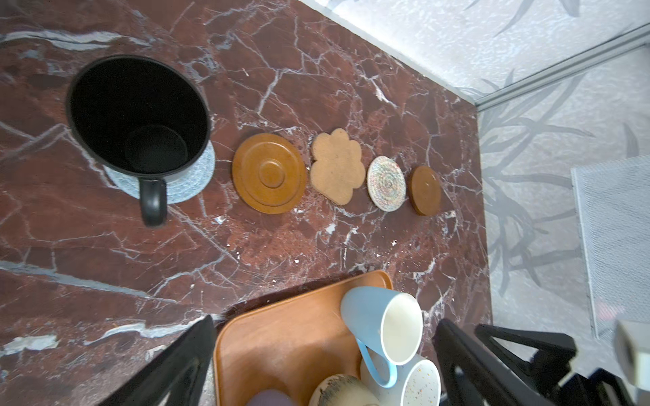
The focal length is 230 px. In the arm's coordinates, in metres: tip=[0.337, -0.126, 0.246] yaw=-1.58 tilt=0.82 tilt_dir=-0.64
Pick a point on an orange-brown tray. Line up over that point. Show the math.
Orange-brown tray: pixel (287, 344)
Going straight down, the gripper lands at: (221, 272)
Gap right in the image ≈ 0.093 m
Gap up in the image ≈ -0.098 m
Image right, in the arm's axes = (cos(yaw), sin(yaw)) = (cos(-1.58), sin(-1.58)) = (-0.009, -1.000)
Image up, in the arm's axes = (-sin(yaw), cos(yaw)) = (1.000, -0.009)
Move = gap right * image right + gap up * image up = 0.093 * (-0.009, -1.000) + (-0.098) * (1.000, -0.009) = (-0.099, -0.092) m
Goal = tip + move = (0.337, -0.126) + (-0.099, -0.092) = (0.238, -0.218) m
Distance to move = sqrt((-0.099)^2 + (-0.092)^2) = 0.135 m
Already lined up (within 0.02 m)? 0.135 >= 0.02, so no
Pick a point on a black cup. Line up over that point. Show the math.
Black cup: pixel (136, 110)
Going straight down, the gripper lands at: (221, 272)
Gap right in the image ≈ -0.096 m
Gap up in the image ≈ 0.156 m
Image right, in the arm's axes = (cos(yaw), sin(yaw)) = (cos(-1.58), sin(-1.58)) = (-0.009, -1.000)
Image up, in the arm's axes = (-sin(yaw), cos(yaw)) = (1.000, -0.009)
Move = gap right * image right + gap up * image up = -0.096 * (-0.009, -1.000) + 0.156 * (1.000, -0.009) = (0.157, 0.095) m
Goal = tip + move = (0.337, -0.126) + (0.157, 0.095) = (0.494, -0.031) m
Distance to move = sqrt(0.157^2 + 0.095^2) = 0.184 m
Already lined up (within 0.02 m)? 0.184 >= 0.02, so no
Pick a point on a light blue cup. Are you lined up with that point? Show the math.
Light blue cup: pixel (380, 313)
Going straight down, the gripper lands at: (221, 272)
Gap right in the image ≈ 0.167 m
Gap up in the image ≈ -0.046 m
Image right, in the arm's axes = (cos(yaw), sin(yaw)) = (cos(-1.58), sin(-1.58)) = (-0.009, -1.000)
Image up, in the arm's axes = (-sin(yaw), cos(yaw)) = (1.000, -0.009)
Move = gap right * image right + gap up * image up = 0.167 * (-0.009, -1.000) + (-0.046) * (1.000, -0.009) = (-0.048, -0.167) m
Goal = tip + move = (0.337, -0.126) + (-0.048, -0.167) = (0.289, -0.293) m
Distance to move = sqrt((-0.048)^2 + (-0.167)^2) = 0.174 m
Lined up (within 0.02 m)? 0.174 >= 0.02, so no
